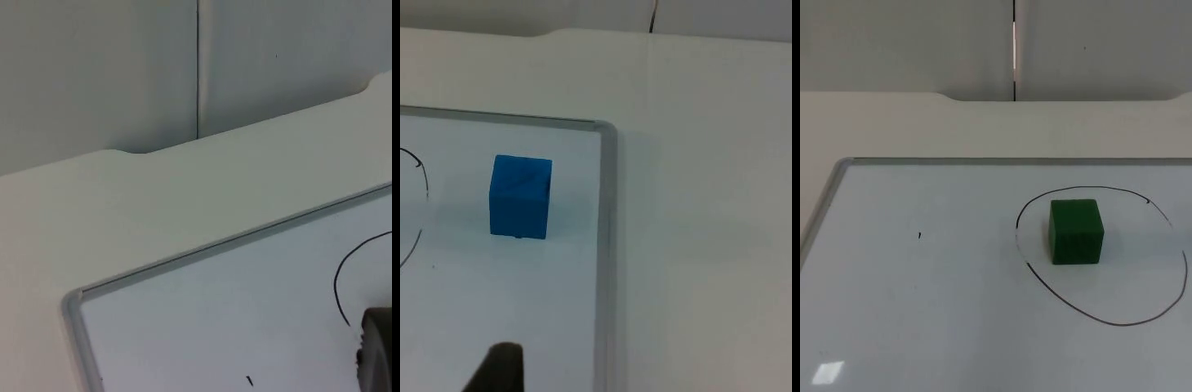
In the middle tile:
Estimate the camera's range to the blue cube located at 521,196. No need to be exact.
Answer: It's 0.44 m away.
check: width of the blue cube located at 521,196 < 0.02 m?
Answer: no
